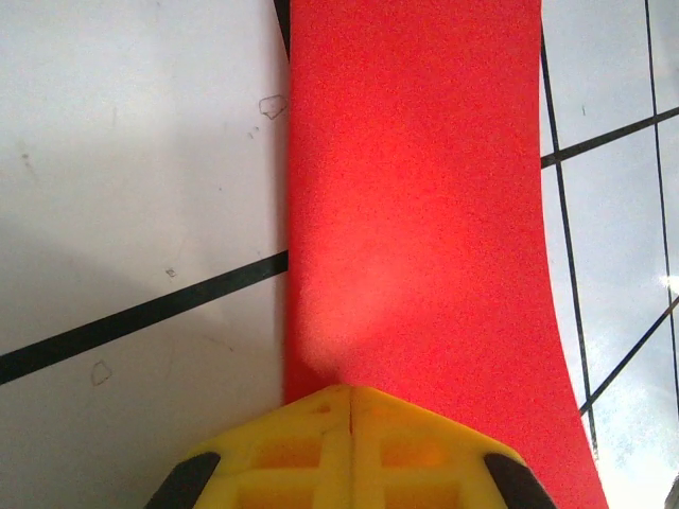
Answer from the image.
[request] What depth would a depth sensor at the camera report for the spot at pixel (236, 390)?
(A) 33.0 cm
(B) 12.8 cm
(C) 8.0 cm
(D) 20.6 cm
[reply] C
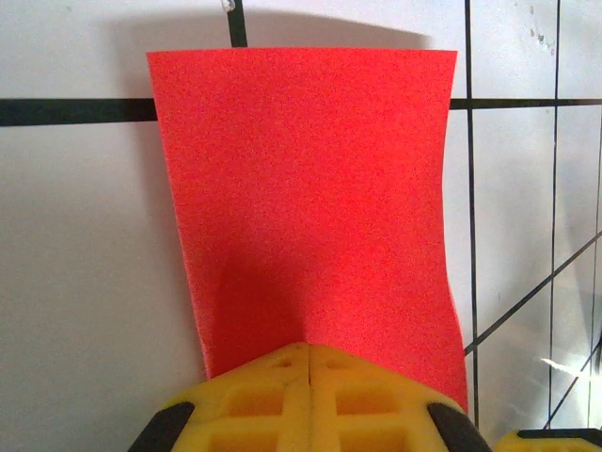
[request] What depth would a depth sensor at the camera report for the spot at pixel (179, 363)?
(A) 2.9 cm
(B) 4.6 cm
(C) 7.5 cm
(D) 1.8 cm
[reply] C
